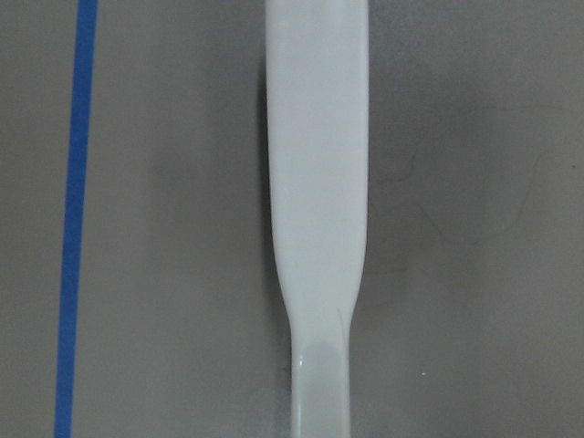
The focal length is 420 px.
is the spot at (315, 216) behind the spot at (537, 143) depth-wise
(Y/N) N
Give the depth of the spot at (431, 259) relative to the camera. about 221 millimetres
How far is the spot at (300, 309) located from the spot at (315, 216)? about 42 millimetres
Work out how far the spot at (537, 143) is from the spot at (434, 407). about 150 millimetres
